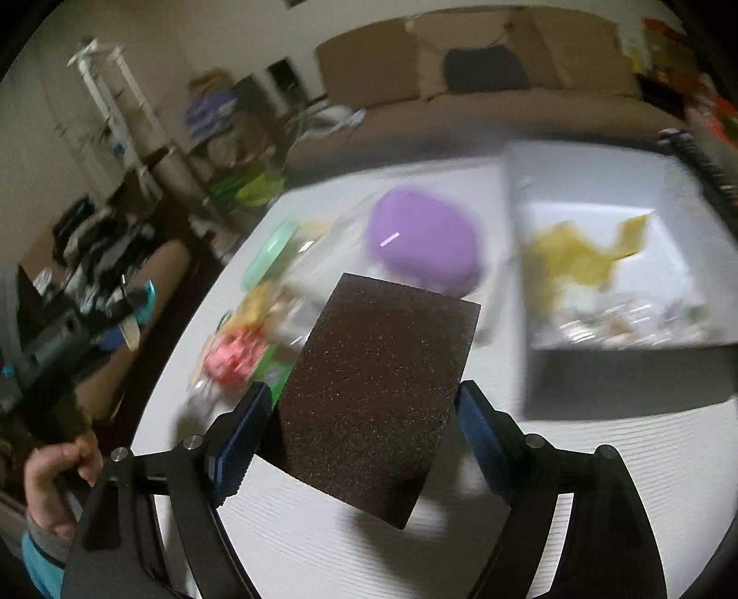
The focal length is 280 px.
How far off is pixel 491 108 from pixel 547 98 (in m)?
0.297

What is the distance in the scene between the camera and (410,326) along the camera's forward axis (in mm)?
121

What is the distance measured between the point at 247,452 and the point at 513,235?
1.215 feet

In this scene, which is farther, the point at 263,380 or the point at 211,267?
the point at 211,267

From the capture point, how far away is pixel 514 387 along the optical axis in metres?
0.218

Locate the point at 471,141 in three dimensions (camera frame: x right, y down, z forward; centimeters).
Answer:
(37.1, -56.1, 80.5)

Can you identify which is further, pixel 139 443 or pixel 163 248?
pixel 163 248

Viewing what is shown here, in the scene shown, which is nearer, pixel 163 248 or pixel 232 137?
pixel 163 248

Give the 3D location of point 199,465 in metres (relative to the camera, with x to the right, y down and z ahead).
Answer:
(-0.047, 0.046, 0.063)

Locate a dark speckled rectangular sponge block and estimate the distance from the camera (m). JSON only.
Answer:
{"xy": [376, 396], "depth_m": 0.108}

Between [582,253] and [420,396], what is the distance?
0.226 meters

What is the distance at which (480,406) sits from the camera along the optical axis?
9.0 cm

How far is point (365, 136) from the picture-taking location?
916 millimetres

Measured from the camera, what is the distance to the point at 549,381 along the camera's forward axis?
0.460 ft

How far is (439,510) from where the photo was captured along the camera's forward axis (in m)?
0.175

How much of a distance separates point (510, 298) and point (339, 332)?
0.742 feet

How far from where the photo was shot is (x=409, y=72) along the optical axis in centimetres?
102.9

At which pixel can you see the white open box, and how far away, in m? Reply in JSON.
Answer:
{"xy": [595, 373], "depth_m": 0.121}

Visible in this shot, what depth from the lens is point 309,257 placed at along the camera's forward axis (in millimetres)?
339
